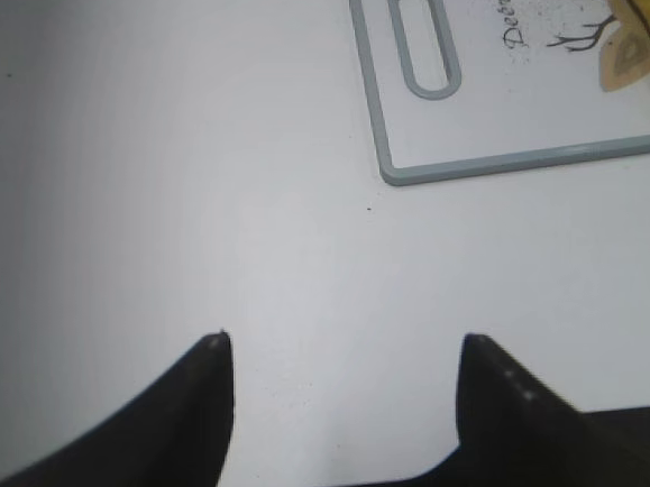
true distance the surface at (191, 15) to the surface at (488, 287) = 11.7 inches.
the surface at (626, 478) depth estimate = 2.8 inches.
the surface at (488, 287) range from camera = 13.3 inches.
farther item, the surface at (387, 249) vs the surface at (191, 15) = The surface at (191, 15).
the surface at (532, 300) distance from lens = 13.2 inches.
